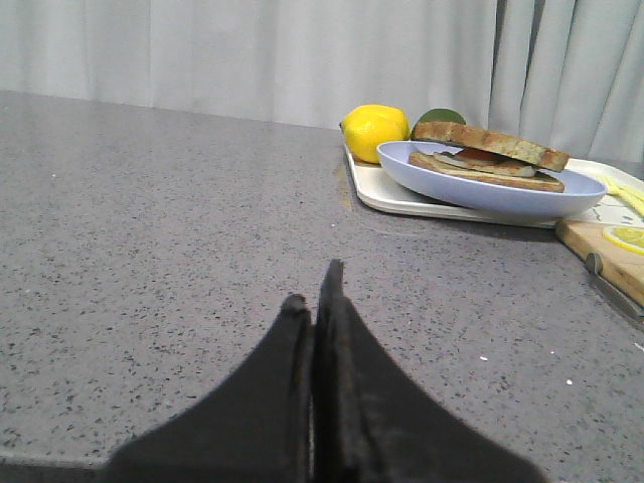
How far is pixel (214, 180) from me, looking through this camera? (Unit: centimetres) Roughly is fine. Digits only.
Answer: 49
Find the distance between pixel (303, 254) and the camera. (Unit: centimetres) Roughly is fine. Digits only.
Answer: 36
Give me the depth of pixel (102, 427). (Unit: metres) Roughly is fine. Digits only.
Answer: 0.20
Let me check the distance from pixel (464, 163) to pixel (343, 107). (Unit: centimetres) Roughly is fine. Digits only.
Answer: 32
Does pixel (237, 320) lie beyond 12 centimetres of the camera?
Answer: Yes
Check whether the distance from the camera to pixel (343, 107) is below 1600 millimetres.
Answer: Yes
